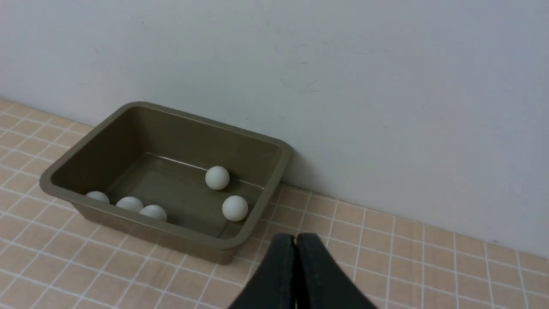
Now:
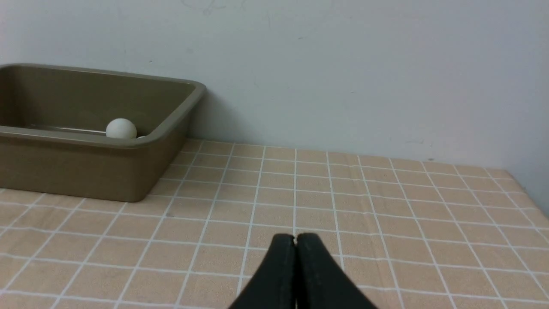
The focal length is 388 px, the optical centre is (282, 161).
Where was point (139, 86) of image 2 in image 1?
[233, 142]
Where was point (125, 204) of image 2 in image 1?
[216, 266]
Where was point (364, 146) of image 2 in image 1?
[433, 217]
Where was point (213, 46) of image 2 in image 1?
[301, 120]
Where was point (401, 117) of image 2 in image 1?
[475, 204]
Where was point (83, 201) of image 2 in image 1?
[185, 257]
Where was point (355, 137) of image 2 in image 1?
[425, 209]
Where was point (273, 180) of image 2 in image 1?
[339, 250]
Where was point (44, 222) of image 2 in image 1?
[157, 279]
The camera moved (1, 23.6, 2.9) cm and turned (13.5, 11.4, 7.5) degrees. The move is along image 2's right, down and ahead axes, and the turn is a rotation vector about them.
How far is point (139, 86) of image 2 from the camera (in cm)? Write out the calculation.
In image 1: (233, 142)
Lens distortion: small
Corrected for the turn = (233, 142) rotated by (-13.5, -11.4, -7.5) degrees = (154, 248)
Disparity in y = 248 - 86 = 162 px
Pixels from centre = 248 - 161 = 87 px
Depth = (focal length * move down - pixels from centre * move ahead) / disparity = (388 * 23.6 - 87 * 2.9) / 162 = (9156.8 - 252.3) / 162 = 8904.5 / 162 = 55.0 cm
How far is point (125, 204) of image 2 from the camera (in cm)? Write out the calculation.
In image 1: (216, 266)
Lens distortion: small
Corrected for the turn = (216, 266) rotated by (-13.5, -11.4, -7.5) degrees = (144, 397)
Disparity in y = 397 - 204 = 193 px
Pixels from centre = 397 - 161 = 236 px
Depth = (focal length * move down - pixels from centre * move ahead) / disparity = (388 * 23.6 - 236 * 2.9) / 193 = (9156.8 - 684.4) / 193 = 8472.4 / 193 = 43.9 cm
